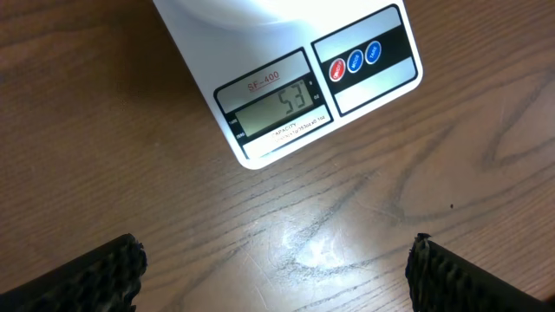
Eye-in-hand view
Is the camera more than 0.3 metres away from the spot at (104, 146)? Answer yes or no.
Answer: No.
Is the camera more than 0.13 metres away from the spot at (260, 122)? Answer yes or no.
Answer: Yes.
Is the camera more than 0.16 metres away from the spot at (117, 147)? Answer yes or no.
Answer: Yes.
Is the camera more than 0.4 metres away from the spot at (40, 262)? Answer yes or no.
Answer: No.
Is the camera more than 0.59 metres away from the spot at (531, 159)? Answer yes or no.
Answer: No.
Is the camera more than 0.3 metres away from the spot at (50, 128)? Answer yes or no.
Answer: No.
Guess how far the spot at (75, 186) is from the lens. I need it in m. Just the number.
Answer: 0.196
